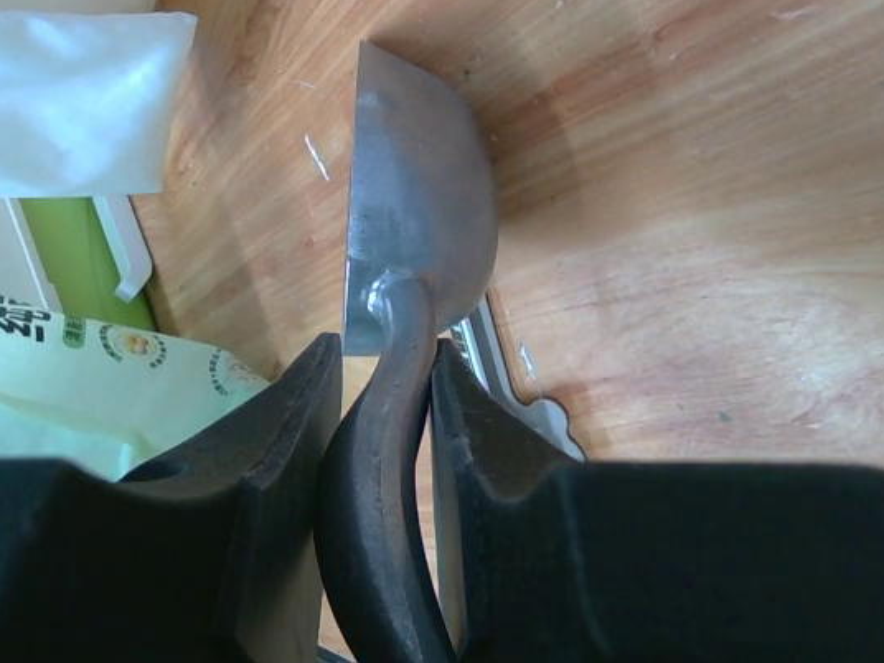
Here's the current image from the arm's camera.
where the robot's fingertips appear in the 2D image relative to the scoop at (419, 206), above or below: Below.
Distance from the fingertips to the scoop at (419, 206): 3 centimetres.
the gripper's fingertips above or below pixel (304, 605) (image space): Above.
